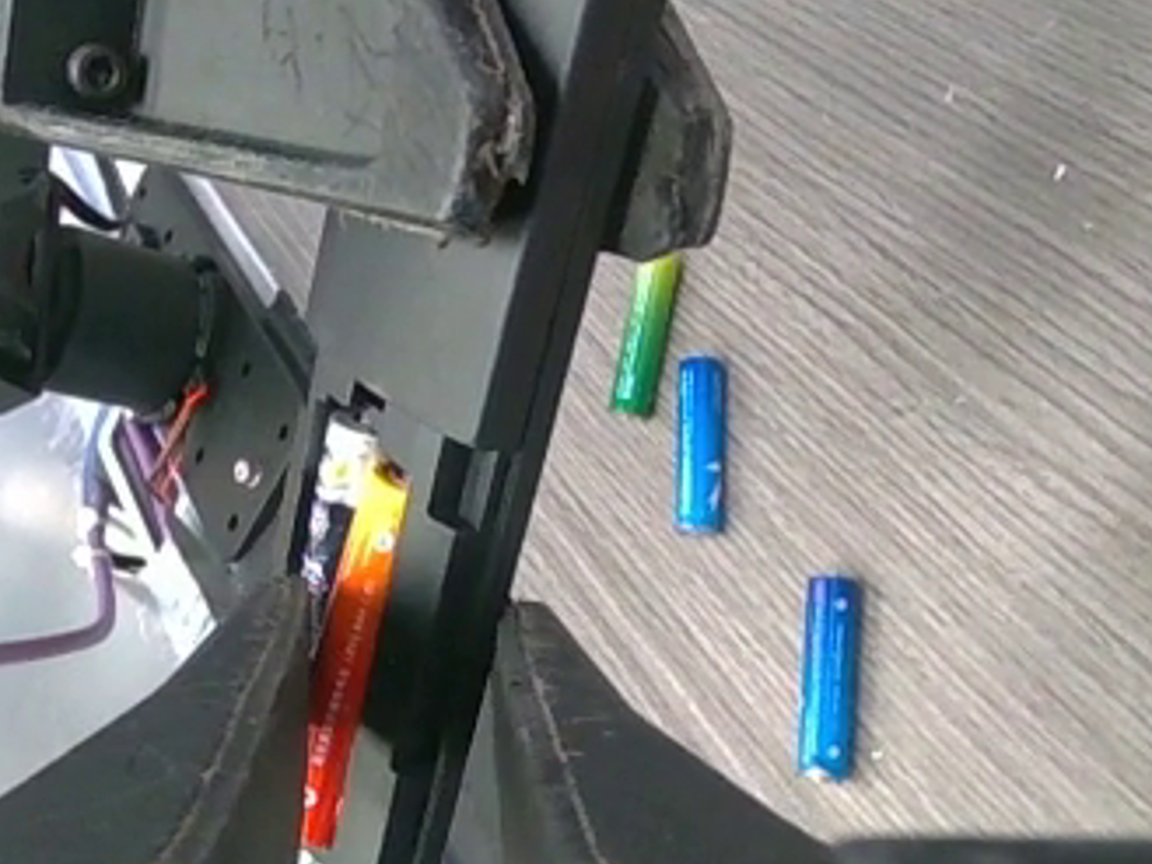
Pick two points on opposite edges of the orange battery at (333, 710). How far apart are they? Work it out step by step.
True size ≈ 4.1 cm
Opposite edges: (304, 844), (387, 468)
Size in pixels = √((387 - 304)² + (844 - 468)²) = 385 px
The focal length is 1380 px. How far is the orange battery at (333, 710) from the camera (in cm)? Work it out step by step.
Distance from the camera = focal length × true size / size in pixels = 1380 × 4.1 / 385 = 14.7 cm
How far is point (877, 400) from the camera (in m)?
0.30
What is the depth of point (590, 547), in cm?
35.8
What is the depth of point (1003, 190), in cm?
28.4
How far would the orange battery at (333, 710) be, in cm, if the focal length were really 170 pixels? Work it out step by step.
Distance from the camera = focal length × true size / size in pixels = 170 × 4.1 / 385 = 1.8 cm
